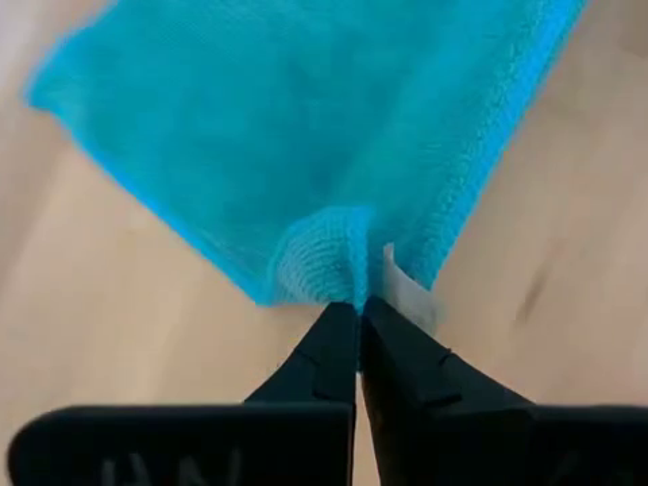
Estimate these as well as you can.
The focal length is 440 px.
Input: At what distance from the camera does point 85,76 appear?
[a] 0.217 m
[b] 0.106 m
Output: [a] 0.217 m
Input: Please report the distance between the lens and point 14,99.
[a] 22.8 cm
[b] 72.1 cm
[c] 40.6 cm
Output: [a] 22.8 cm
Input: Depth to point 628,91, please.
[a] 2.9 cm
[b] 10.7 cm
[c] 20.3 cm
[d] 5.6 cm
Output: [c] 20.3 cm
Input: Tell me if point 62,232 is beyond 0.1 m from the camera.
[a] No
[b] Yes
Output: [b] Yes
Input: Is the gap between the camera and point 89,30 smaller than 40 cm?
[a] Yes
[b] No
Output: [a] Yes
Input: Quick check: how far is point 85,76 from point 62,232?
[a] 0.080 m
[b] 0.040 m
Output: [a] 0.080 m
